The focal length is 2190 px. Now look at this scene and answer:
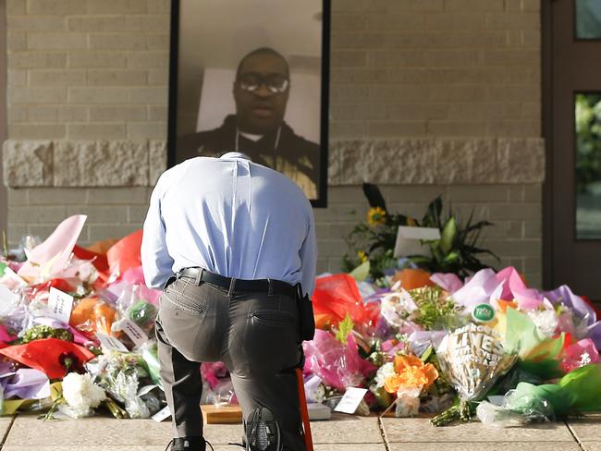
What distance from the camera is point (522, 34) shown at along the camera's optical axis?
15609 mm

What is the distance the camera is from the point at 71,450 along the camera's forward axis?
8969 millimetres

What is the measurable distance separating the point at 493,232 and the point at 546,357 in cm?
541

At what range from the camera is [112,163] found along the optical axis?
1549 cm

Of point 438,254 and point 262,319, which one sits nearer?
point 262,319

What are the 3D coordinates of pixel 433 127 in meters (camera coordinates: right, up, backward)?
(0.95, 0.70, -15.62)

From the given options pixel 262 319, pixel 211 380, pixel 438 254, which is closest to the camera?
pixel 262 319

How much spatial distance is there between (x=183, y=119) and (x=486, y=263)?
2.98 meters

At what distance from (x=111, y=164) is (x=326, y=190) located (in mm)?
2347

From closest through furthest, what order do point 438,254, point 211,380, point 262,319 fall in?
point 262,319 < point 211,380 < point 438,254

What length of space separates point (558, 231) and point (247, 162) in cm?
820

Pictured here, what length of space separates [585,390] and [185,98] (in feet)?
15.2

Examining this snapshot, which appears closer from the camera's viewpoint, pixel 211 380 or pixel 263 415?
pixel 263 415

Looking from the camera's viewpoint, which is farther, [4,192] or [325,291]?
[4,192]

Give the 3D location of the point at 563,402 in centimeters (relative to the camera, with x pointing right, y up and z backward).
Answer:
(119, -80, -987)

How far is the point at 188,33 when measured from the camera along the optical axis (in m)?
13.7

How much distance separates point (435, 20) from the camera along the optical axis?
15594mm

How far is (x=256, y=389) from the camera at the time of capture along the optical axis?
299 inches

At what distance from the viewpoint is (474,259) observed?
46.7ft

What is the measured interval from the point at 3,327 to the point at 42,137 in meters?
4.78

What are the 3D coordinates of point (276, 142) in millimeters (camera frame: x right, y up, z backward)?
(-149, 522, -13820)

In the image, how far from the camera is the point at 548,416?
9820mm

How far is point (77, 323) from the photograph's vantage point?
36.5ft
